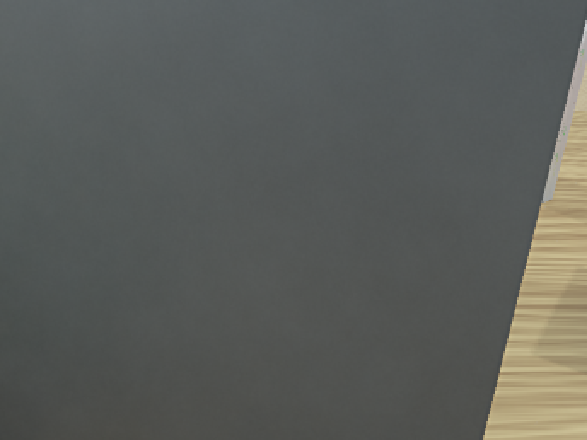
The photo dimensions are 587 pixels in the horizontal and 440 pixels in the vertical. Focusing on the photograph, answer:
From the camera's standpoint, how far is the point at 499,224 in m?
0.333

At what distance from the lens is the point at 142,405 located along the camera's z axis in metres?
0.386

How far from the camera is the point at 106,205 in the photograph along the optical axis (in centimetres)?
36.5

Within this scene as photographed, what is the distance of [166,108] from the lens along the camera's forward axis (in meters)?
0.349

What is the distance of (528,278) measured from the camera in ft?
2.204

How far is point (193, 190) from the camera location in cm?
35.5

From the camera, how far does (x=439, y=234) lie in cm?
33.9

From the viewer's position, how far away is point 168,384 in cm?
38.1

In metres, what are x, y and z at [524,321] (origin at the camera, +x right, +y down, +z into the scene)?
(0.133, 0.059, 0.606)

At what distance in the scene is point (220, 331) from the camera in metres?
0.369

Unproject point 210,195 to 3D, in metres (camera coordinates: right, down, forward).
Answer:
(-0.028, -0.008, 0.354)
